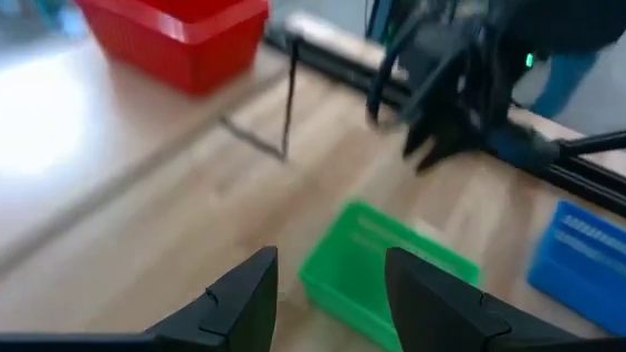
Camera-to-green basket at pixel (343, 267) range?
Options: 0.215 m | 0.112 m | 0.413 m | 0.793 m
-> 0.413 m
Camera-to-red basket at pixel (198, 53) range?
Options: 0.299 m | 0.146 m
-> 0.299 m
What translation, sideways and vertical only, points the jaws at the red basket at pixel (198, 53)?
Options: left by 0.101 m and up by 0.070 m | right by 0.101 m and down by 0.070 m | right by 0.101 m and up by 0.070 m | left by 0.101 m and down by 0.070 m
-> left by 0.101 m and up by 0.070 m
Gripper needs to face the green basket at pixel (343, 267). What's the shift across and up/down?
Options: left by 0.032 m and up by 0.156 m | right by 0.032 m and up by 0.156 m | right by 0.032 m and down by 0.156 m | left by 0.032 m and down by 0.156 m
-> right by 0.032 m and down by 0.156 m
